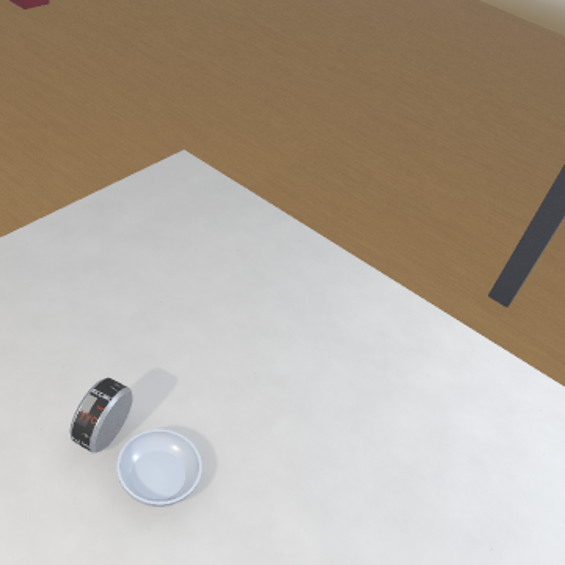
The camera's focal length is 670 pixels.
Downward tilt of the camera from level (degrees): 42
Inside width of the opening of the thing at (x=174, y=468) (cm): 9.3
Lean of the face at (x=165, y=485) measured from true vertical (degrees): 90
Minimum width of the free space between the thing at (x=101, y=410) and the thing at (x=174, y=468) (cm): 2.1
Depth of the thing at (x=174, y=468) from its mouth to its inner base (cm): 2.1
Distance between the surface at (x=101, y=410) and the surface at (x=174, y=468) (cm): 12.3
